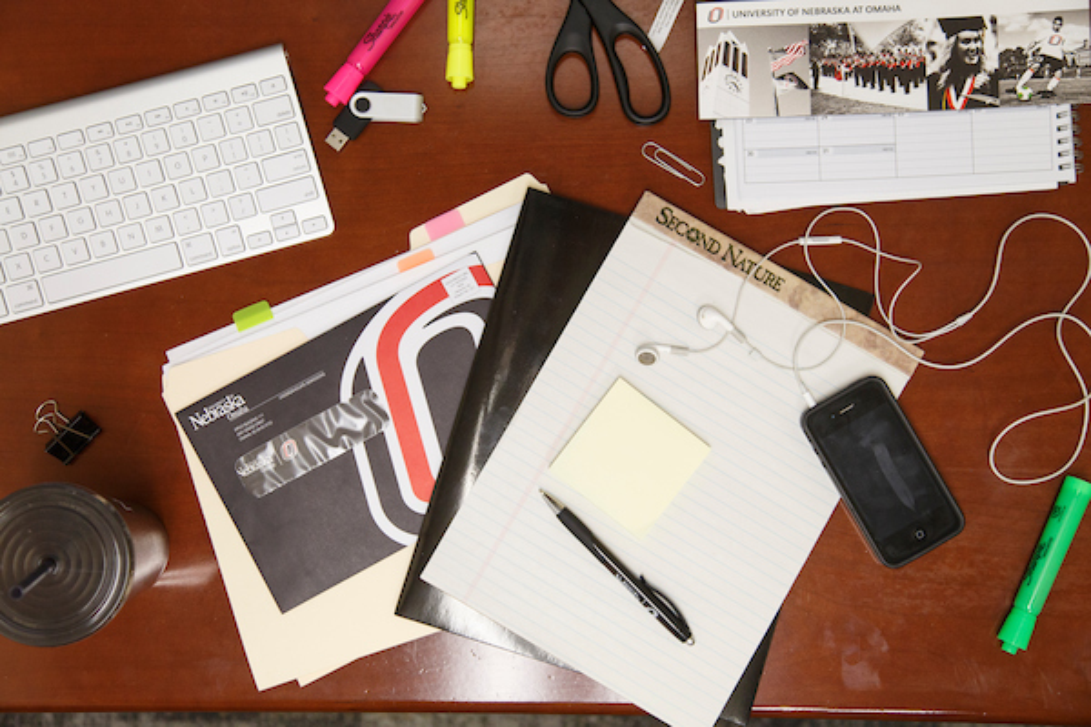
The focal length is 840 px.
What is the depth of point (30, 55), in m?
0.587
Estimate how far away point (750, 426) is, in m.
0.557
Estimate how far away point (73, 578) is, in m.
0.509
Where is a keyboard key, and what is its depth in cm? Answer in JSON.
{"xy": [111, 273], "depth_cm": 57.4}
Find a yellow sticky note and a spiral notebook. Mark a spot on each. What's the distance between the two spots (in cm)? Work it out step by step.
Yellow sticky note: at (630, 458), depth ≈ 55.5 cm
Spiral notebook: at (891, 155), depth ≈ 55.9 cm
Offset across the image ≈ 26.6 cm
Depth offset = 55.9 − 55.5 = 0.4 cm
Straight-line distance = √(offset across the image² + depth offset²) = √(26.6² + 0.4²) = 26.6 cm
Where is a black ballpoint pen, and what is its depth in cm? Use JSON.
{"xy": [624, 573], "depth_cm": 54.5}
